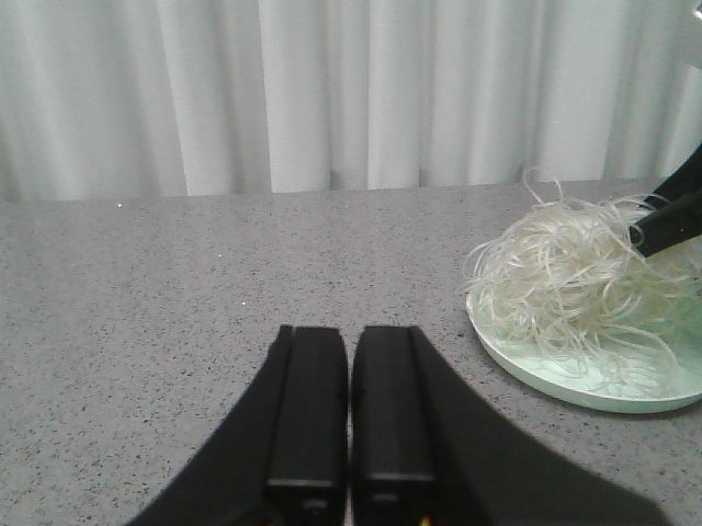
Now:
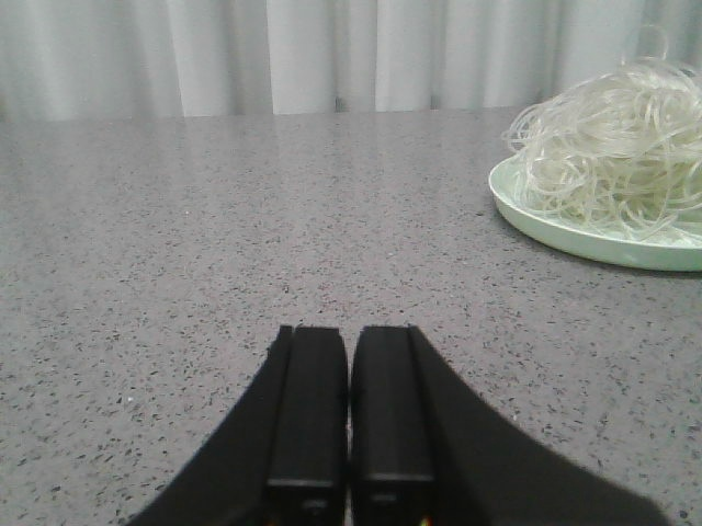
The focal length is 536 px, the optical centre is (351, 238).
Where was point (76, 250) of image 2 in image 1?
[99, 381]
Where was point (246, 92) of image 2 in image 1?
[245, 169]
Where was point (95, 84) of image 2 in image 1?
[103, 164]
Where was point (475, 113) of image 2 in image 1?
[460, 193]
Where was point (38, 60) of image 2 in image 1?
[49, 144]
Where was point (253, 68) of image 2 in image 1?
[253, 148]
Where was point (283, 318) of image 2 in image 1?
hidden
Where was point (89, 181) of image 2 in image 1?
[104, 286]
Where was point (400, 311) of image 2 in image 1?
hidden
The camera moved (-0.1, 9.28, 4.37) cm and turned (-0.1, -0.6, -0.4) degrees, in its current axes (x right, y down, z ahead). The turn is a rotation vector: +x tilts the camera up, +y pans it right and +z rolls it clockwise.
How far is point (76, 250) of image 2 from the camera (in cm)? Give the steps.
Same point in image 1: (99, 381)
Lens distortion: small
Without the rotation = (99, 381) rotated by (0.1, 0.6, 0.4) degrees = (105, 378)
Parallax in y = 378 - 250 = 128 px
Pixels from centre = 378 - 238 = 140 px
Depth = (focal length · move down - pixels from centre · move ahead) / parallax = (536 · 9.28 - 140 · 4.37) / 128 = (4974.08 - 611.8) / 128 = 4362.28 / 128 = 34.1 cm
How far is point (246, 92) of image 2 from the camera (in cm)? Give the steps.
Same point in image 1: (245, 169)
Lens distortion: small
Without the rotation = (245, 169) rotated by (0.1, 0.6, 0.4) degrees = (251, 167)
Parallax in y = 167 - 92 = 75 px
Pixels from centre = 167 - 238 = -71 px
Depth = (focal length · move down - pixels from centre · move ahead) / parallax = (536 · 9.28 - (-71) · 4.37) / 75 = (4974.08 - (-310.27)) / 75 = 5284.35 / 75 = 70.5 cm
